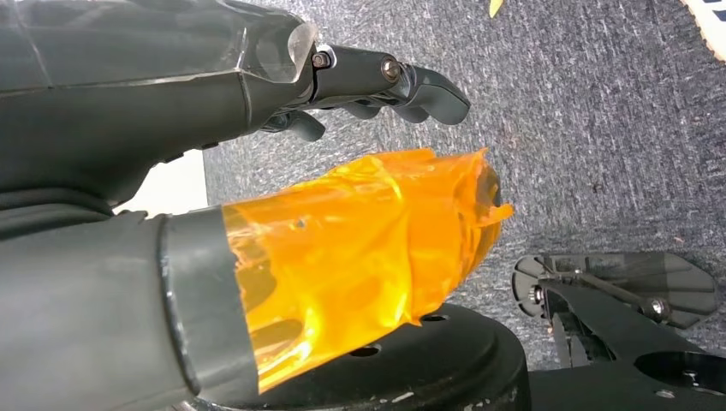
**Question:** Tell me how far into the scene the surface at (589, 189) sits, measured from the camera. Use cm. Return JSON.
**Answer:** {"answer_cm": 48}

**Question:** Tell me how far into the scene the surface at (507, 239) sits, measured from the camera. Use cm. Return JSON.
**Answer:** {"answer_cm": 55}

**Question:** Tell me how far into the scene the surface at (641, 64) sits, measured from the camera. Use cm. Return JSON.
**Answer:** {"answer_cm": 44}

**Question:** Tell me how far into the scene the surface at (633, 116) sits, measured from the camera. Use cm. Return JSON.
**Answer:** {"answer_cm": 44}

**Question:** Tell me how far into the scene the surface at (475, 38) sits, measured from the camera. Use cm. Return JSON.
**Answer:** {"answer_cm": 57}

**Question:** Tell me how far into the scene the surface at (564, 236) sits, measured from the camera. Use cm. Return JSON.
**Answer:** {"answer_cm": 50}

